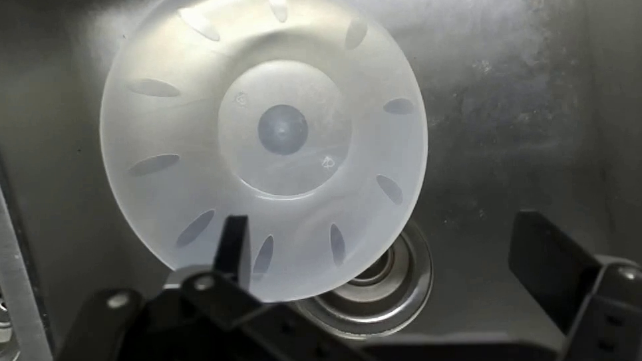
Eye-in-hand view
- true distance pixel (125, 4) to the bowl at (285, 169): 15.9 cm
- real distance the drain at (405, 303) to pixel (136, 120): 23.0 cm
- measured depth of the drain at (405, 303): 36.6 cm
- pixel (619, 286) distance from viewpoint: 11.0 cm
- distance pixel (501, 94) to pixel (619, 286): 24.2 cm
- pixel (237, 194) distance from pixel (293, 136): 5.6 cm
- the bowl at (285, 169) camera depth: 32.9 cm
